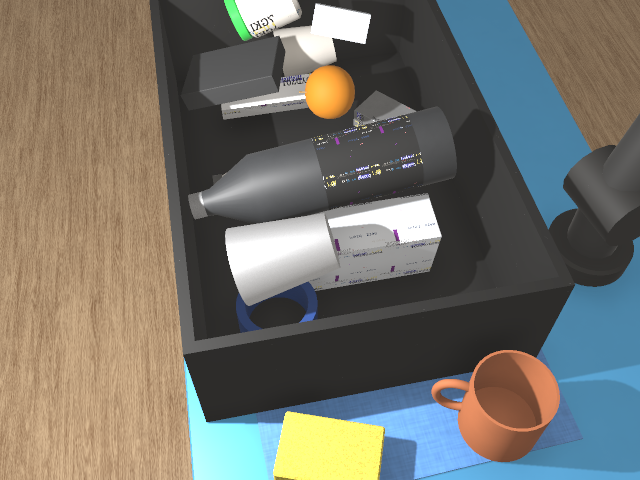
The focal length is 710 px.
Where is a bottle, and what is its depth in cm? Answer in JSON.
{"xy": [334, 170], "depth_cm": 80.0}
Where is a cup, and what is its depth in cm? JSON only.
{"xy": [280, 255], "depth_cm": 76.3}
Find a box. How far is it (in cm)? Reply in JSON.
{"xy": [234, 73], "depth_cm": 96.4}
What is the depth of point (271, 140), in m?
1.07
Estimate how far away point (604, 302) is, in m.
0.91
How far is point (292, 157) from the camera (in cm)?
80.5
